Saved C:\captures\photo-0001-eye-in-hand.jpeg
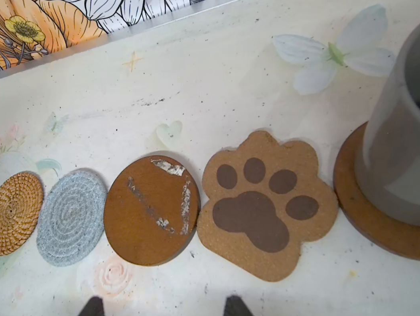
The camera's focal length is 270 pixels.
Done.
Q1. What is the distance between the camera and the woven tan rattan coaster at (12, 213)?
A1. 32.8 centimeters.

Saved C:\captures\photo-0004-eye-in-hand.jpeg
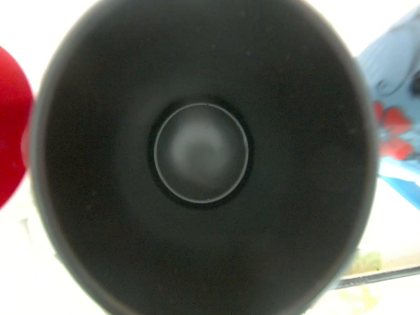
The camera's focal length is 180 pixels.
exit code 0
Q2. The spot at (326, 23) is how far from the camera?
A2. 4.1 centimeters.

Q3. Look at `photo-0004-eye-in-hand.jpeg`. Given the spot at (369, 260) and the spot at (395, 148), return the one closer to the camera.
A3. The spot at (395, 148).

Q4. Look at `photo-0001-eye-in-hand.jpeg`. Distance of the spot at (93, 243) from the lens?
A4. 28.1 centimeters.

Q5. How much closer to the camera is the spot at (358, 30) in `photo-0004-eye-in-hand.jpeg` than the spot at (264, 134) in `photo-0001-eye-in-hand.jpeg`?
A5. 11.1 centimeters.

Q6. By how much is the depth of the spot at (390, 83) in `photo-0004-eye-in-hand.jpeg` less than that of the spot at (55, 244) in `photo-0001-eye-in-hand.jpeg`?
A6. 21.9 centimeters.

